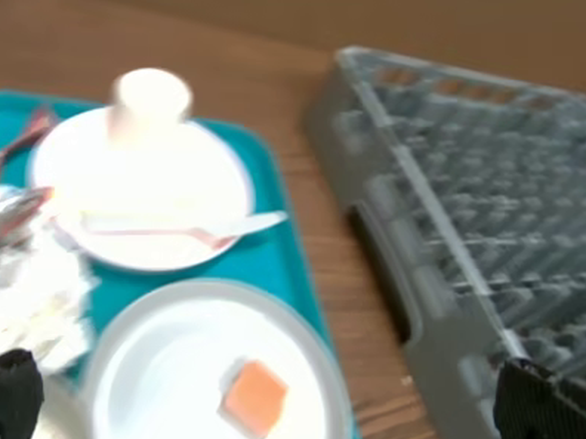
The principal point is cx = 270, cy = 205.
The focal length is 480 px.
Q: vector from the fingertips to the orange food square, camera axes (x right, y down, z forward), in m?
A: (-0.009, 0.098, 0.224)
